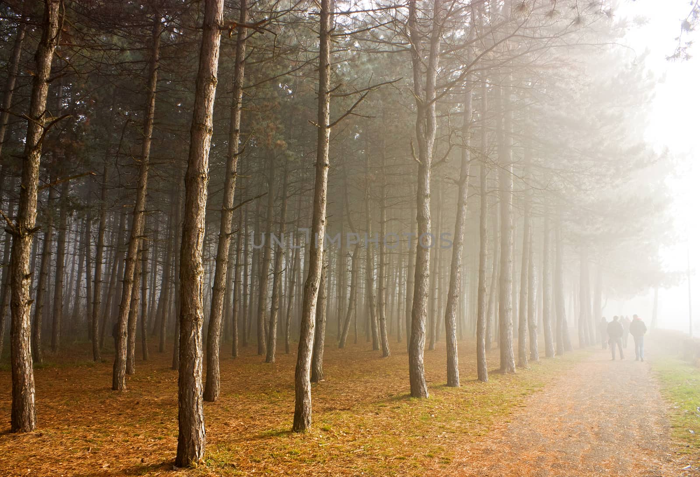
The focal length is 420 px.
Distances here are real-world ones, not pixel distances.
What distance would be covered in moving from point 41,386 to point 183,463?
644cm

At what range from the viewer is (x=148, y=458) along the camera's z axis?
511 centimetres

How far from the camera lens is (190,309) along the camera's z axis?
16.9 feet

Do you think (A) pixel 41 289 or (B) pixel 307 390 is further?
(A) pixel 41 289

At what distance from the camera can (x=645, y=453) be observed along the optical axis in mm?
5844

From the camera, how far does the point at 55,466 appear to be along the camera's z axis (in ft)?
15.7

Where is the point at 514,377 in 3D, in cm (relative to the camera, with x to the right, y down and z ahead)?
(491, 414, 1253)

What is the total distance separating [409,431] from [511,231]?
31.0 ft

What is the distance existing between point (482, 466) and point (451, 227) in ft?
67.4

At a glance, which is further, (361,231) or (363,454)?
(361,231)

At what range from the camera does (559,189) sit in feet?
61.2

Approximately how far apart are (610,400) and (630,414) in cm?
148

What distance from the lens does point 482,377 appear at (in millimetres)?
11555

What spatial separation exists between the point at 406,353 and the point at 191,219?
13582 mm

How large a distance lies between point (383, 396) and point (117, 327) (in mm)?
6020

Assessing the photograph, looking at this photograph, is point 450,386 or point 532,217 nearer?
point 450,386

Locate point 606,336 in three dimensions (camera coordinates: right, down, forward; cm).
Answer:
(1554, 595, 2548)

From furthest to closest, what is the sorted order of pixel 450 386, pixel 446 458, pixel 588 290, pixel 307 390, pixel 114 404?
pixel 588 290 > pixel 450 386 > pixel 114 404 > pixel 307 390 > pixel 446 458

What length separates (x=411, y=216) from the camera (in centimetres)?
2200

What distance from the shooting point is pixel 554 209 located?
21.7 m

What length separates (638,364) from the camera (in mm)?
17062

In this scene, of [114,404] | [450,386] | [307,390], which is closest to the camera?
[307,390]

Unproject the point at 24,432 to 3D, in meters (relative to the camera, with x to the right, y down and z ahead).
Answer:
(-4.49, 2.67, 5.79)
